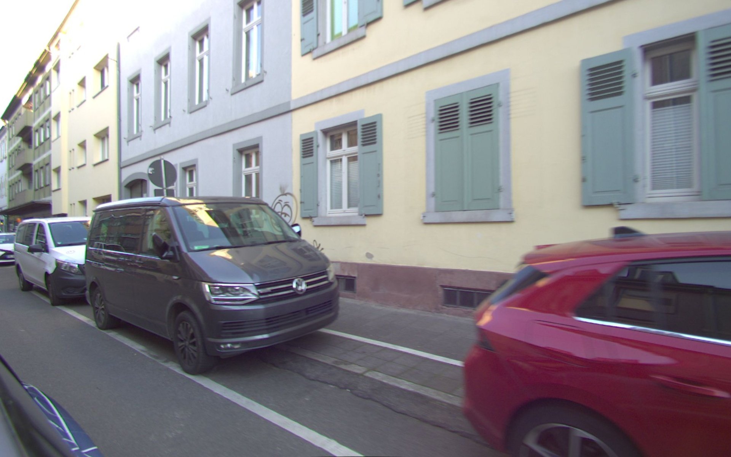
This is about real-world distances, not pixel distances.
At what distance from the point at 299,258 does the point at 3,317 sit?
6277 millimetres

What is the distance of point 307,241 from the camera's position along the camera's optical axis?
5.13m

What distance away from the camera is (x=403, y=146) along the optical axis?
6568 millimetres

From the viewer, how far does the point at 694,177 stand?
431 centimetres

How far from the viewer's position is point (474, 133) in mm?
5714

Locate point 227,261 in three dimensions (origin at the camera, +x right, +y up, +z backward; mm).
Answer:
(-1364, -344, -3920)

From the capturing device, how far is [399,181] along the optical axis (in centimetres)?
661

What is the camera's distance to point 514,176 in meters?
5.31

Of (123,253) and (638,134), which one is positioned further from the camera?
(123,253)

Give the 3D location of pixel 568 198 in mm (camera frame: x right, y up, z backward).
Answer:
(2672, 356, -4875)

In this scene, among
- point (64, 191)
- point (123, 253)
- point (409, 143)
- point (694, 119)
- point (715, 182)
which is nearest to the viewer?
point (715, 182)

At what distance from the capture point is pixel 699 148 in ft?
14.0

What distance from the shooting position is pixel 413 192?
637cm

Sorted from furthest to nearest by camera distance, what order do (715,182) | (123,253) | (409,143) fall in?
(409,143)
(123,253)
(715,182)

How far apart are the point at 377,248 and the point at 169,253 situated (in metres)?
3.66

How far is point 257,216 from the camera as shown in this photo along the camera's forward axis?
16.5 feet

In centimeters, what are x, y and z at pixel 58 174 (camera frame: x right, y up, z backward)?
(-1785, 305, -2253)

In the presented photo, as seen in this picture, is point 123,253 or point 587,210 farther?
point 123,253

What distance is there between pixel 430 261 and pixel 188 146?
9.10 m

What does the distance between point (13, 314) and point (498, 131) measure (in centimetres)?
910

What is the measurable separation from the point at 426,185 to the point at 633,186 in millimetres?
2797

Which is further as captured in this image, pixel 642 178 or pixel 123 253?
pixel 123 253

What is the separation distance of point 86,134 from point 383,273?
19.2 metres
